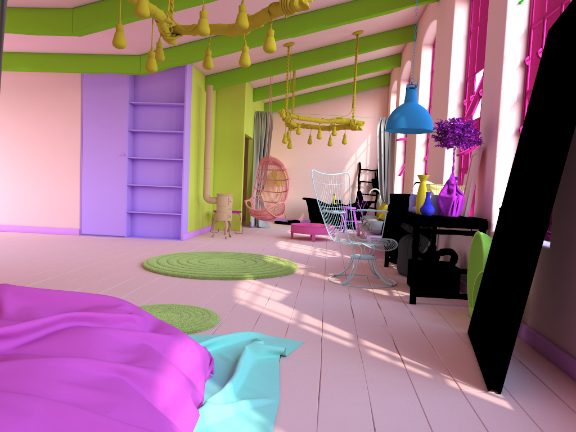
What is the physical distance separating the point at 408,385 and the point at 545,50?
2455 millimetres

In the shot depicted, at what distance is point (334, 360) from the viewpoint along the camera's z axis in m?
3.01

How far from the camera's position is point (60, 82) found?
8.62 metres

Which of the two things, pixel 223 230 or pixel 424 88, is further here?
pixel 223 230

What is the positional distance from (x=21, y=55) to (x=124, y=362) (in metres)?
7.50

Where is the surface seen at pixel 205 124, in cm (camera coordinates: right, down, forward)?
(-153, -181, 923)

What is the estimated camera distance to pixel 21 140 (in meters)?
8.75

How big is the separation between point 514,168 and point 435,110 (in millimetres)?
3916

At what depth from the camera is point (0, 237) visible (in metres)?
8.00

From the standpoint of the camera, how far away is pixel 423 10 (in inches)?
337

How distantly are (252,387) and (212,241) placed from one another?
6298 mm

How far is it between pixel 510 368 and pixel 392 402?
991 millimetres

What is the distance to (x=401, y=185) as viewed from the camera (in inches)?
449

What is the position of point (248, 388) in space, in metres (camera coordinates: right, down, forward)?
(-0.20, 0.85, 2.54)

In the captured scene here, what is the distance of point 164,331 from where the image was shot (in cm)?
250

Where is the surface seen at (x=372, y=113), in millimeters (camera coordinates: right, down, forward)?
(2299, -2945, 13549)

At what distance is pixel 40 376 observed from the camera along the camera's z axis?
164 cm

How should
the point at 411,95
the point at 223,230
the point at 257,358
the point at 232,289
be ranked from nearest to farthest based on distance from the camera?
the point at 257,358 < the point at 232,289 < the point at 411,95 < the point at 223,230

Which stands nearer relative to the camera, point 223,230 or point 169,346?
point 169,346

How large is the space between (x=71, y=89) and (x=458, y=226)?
7070mm

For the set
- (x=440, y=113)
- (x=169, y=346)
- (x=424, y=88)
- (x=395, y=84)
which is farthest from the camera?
(x=395, y=84)

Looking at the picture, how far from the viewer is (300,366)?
289 centimetres

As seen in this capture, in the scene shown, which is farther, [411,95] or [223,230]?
[223,230]
